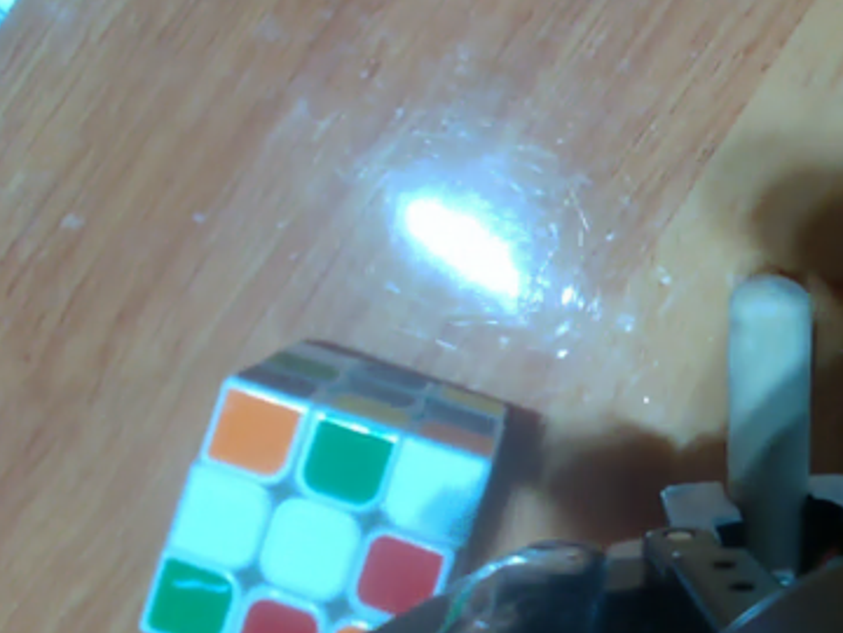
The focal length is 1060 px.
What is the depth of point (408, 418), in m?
0.22
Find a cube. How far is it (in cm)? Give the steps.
Pixel: (338, 484)
Edges: (191, 473), (452, 564)
Apparent size = sqrt((452 - 191)**2 + (564 - 473)**2) = 276 px
True size ~ 5.4 cm
Distance = focal length * true size / apparent size = 1060 * 5.4 / 276 = 20.7 cm
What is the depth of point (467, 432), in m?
0.22
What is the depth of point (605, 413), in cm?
26.2
